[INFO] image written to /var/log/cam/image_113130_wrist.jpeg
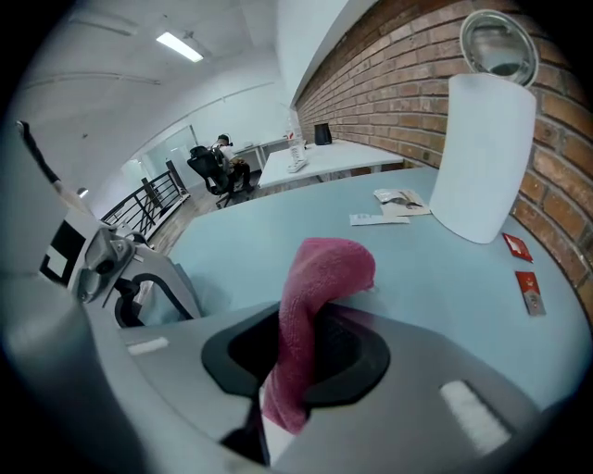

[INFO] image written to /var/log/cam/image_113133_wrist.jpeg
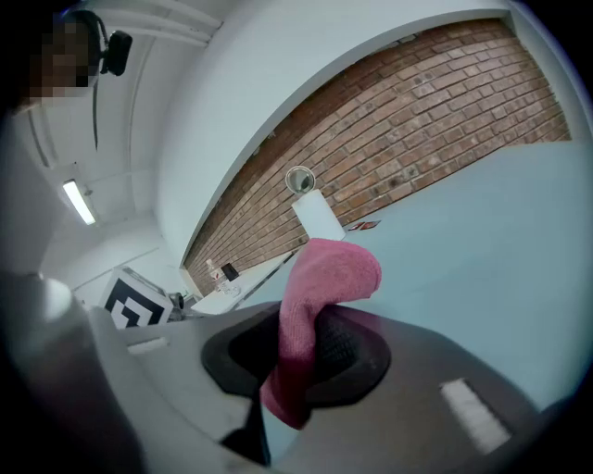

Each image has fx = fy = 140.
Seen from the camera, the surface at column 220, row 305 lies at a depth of 56.2 cm.
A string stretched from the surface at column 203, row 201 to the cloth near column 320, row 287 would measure 133.1 cm.
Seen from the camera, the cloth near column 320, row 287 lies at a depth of 9.0 cm.
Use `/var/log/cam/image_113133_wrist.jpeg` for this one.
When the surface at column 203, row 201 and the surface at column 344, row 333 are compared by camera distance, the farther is the surface at column 203, row 201.
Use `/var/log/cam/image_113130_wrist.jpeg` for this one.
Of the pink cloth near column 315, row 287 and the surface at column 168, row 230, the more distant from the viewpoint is the surface at column 168, row 230.
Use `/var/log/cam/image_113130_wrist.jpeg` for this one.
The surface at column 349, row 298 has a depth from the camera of 12.9 cm.
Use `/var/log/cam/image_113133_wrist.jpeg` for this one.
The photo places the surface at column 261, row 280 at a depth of 68.0 cm.
